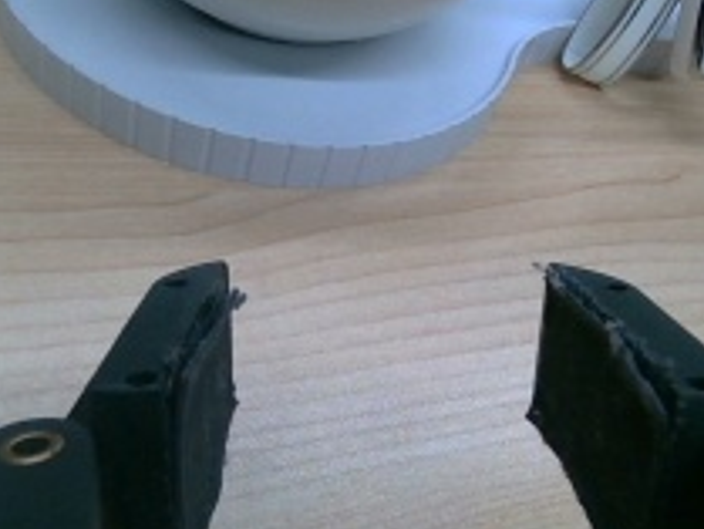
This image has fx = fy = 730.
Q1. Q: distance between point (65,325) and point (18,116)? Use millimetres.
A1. 66

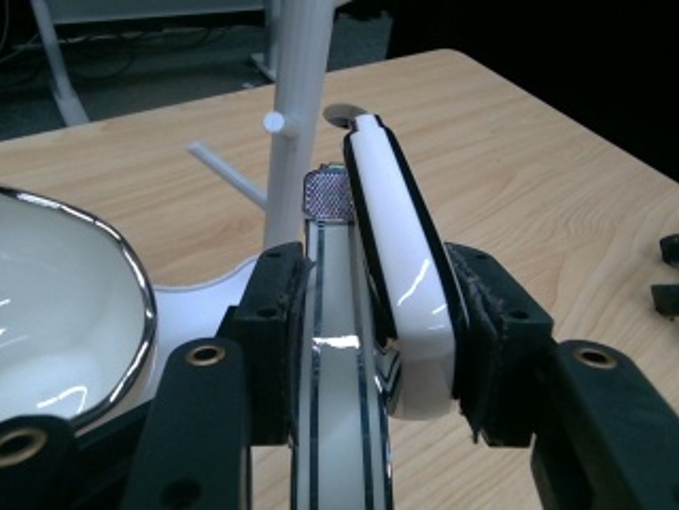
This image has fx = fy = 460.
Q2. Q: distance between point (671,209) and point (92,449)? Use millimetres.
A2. 527

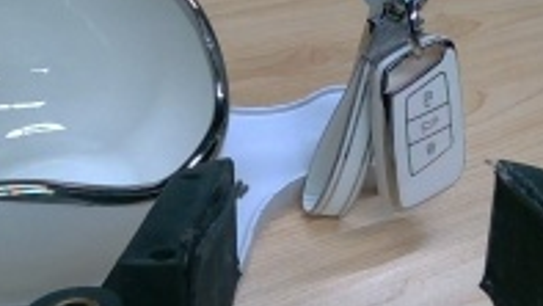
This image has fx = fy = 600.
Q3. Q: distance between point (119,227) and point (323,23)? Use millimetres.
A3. 241

